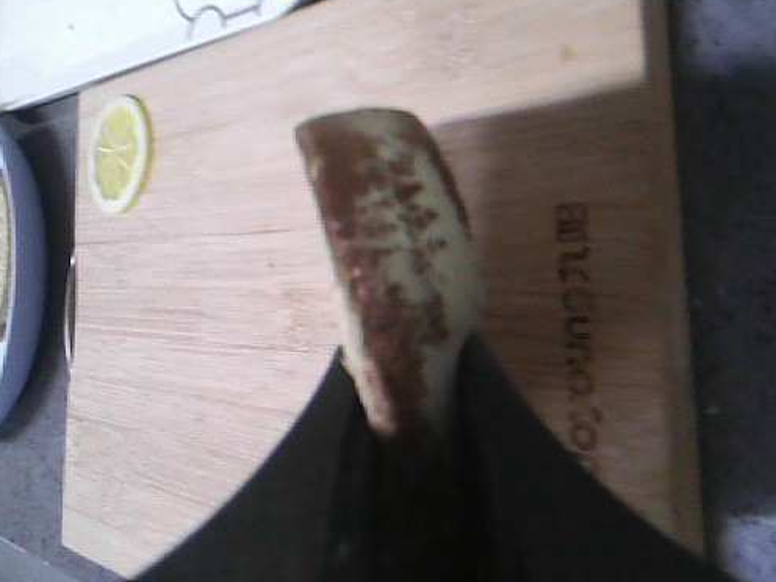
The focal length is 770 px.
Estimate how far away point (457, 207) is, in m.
0.110
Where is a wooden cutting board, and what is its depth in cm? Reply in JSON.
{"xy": [521, 41], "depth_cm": 22.9}
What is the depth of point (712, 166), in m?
0.203
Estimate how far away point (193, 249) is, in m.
0.336
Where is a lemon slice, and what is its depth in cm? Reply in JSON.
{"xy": [118, 150], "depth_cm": 38.2}
